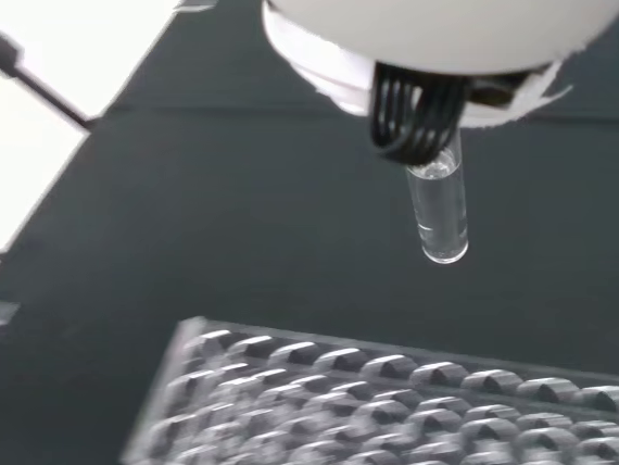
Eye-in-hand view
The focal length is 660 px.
Question: Pixel (364, 327) is how far from the camera?
Answer: 16.6 inches

Question: Could you check if pixel (329, 140) is closer to the camera than 35 inches? (Y/N)
Answer: Y

Question: Compute the depth difference, pixel (116, 82) minus pixel (45, 274).
Answer: 9.2 inches

